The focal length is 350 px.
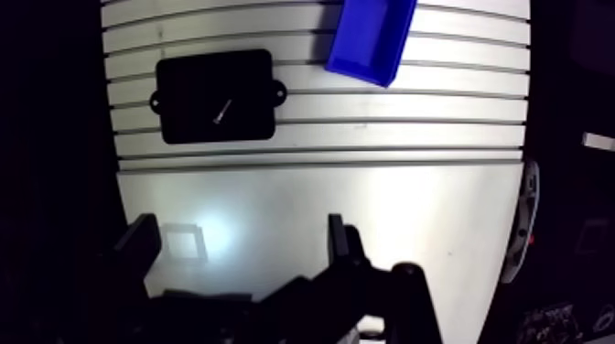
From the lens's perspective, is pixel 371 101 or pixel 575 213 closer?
pixel 371 101

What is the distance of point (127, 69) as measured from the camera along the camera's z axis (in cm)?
55.3

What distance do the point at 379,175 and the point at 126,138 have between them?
1.547 ft

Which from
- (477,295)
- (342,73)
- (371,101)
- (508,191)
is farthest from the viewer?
(477,295)

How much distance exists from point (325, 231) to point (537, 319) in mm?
2181

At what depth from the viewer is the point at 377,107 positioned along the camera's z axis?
577 mm

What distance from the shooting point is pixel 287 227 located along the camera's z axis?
0.64 metres

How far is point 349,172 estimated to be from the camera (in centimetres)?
60.6

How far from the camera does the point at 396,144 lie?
0.60 metres

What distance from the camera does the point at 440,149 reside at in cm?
60.2

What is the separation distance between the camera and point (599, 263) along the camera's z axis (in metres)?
1.84

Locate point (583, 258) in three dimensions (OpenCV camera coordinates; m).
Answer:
(1.942, 0.535, 1.820)

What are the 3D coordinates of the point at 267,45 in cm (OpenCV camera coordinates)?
(-5.9, -22.3, 54.3)

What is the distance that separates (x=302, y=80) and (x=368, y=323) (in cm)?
52.9

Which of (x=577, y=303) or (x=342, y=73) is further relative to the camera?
(x=577, y=303)

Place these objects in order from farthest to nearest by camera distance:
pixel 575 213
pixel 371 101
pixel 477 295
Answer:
pixel 575 213 → pixel 477 295 → pixel 371 101

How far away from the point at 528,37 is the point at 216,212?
0.68m

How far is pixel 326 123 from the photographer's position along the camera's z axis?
591mm

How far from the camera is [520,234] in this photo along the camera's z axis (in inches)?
25.19

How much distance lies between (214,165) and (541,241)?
2.02 meters

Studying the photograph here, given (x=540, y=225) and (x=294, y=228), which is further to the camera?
(x=540, y=225)

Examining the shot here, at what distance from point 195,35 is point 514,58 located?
0.57m

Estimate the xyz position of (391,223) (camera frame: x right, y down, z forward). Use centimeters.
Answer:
(16.3, 7.9, 63.8)
